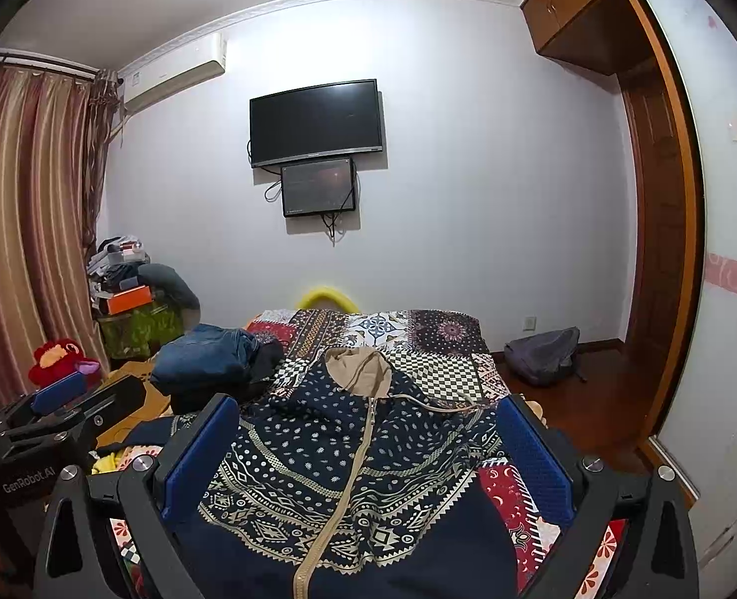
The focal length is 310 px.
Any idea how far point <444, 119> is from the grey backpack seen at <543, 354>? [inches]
54.1 in.
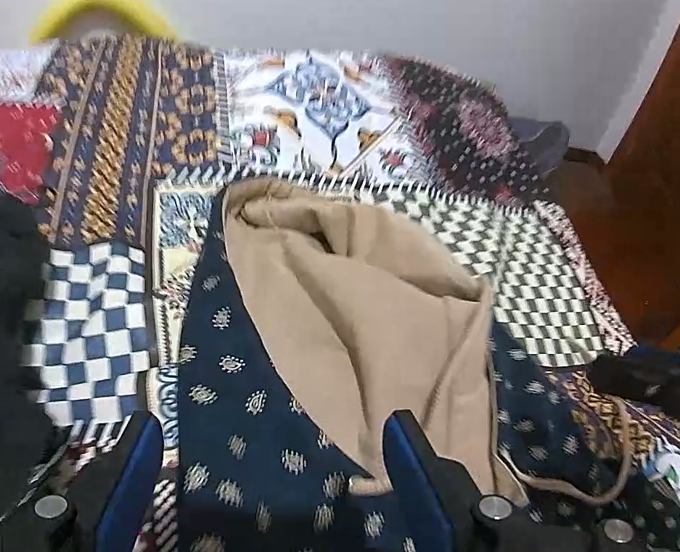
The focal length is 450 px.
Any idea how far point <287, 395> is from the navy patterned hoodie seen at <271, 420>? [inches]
0.6 in.
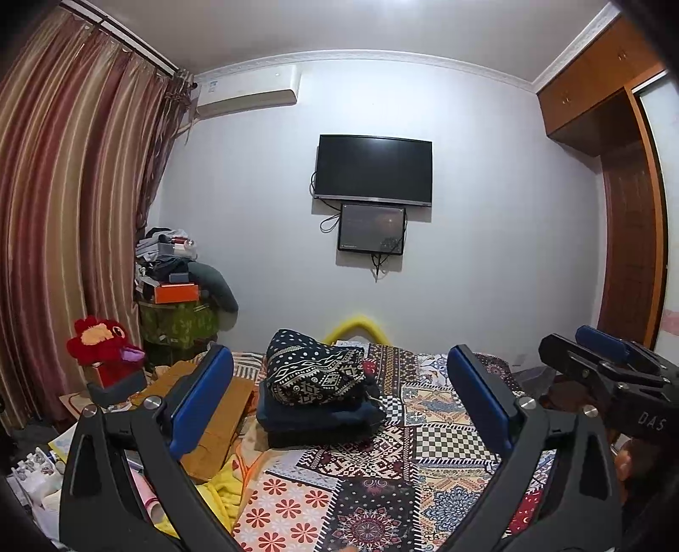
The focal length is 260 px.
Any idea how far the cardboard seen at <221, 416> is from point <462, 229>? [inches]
63.7 in.
